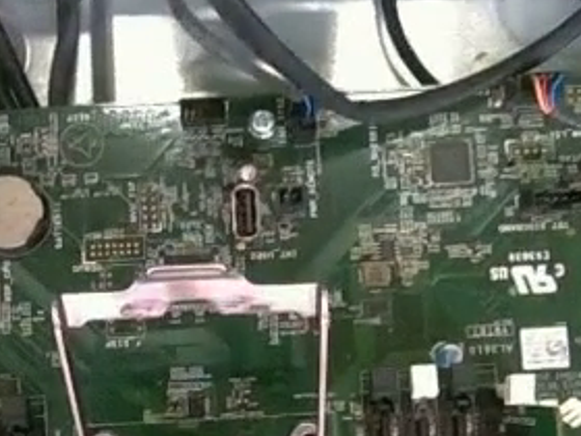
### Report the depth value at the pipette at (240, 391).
No pipette in view, so I can't say.

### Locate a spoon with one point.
I can't spot any spoon.

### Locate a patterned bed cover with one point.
I can't find the patterned bed cover in this picture.

